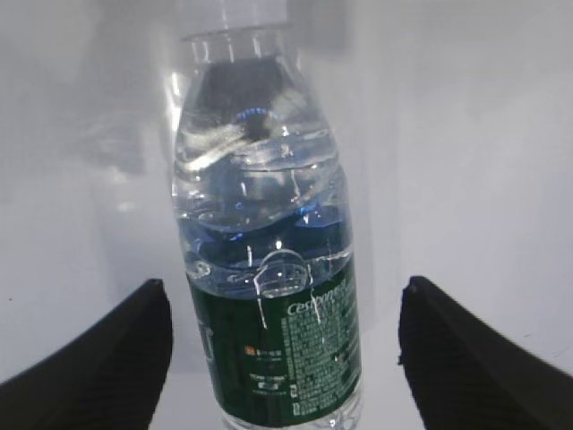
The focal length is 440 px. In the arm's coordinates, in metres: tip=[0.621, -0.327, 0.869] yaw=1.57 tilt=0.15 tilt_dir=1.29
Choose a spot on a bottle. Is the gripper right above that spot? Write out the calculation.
Bottle: at (261, 201)
Going straight down, the gripper lands at: (276, 260)
Gap right in the image ~ -0.003 m
Gap up in the image ~ 0.017 m
Image right, in the arm's axes = (cos(yaw), sin(yaw)) = (cos(1.57), sin(1.57)) = (0.001, 1.000)
Image up, in the arm's axes = (-sin(yaw), cos(yaw)) = (-1.000, 0.001)
Move = gap right * image right + gap up * image up = -0.003 * (0.001, 1.000) + 0.017 * (-1.000, 0.001) = (-0.017, -0.003) m
Target = tip + move = (0.621, -0.327) + (-0.017, -0.003) = (0.604, -0.330) m
Length of the move = sqrt((-0.017)**2 + (-0.003)**2) = 0.017 m
Lined up (within 0.02 m)? 0.017 < 0.02, so yes
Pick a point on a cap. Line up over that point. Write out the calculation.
Cap: at (201, 17)
Going straight down, the gripper lands at: (276, 260)
Gap right in the image ~ -0.017 m
Gap up in the image ~ 0.063 m
Image right, in the arm's axes = (cos(yaw), sin(yaw)) = (cos(1.57), sin(1.57)) = (0.001, 1.000)
Image up, in the arm's axes = (-sin(yaw), cos(yaw)) = (-1.000, 0.001)
Move = gap right * image right + gap up * image up = -0.017 * (0.001, 1.000) + 0.063 * (-1.000, 0.001) = (-0.063, -0.017) m
Target = tip + move = (0.621, -0.327) + (-0.063, -0.017) = (0.558, -0.344) m
Length of the move = sqrt((-0.063)**2 + (-0.017)**2) = 0.065 m
Lined up to begin with (within 0.02 m)? 0.065 >= 0.02, so no
